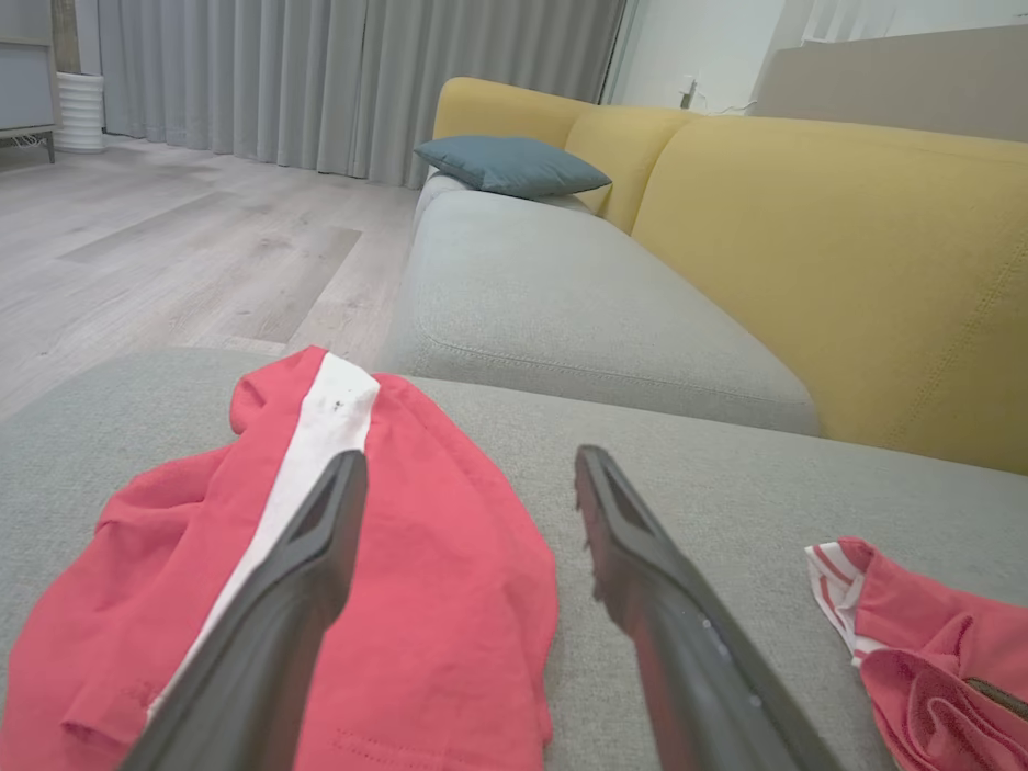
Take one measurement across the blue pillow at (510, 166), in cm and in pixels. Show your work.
Physical size ≈ 53.2 cm
Endpoints: (433, 164), (599, 170)
Apparent size = √((599 - 433)² + (170 - 164)²) = 166 px
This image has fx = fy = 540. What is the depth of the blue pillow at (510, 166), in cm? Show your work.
Depth = focal length · physical size / apparent size = 540 · 53.2 / 166 = 173.1 cm
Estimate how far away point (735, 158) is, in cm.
108.2
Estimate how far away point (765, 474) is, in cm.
39.5
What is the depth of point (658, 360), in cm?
65.7
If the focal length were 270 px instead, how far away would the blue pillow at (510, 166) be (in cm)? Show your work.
Depth = focal length · physical size / apparent size = 270 · 53.2 / 166 = 86.5 cm
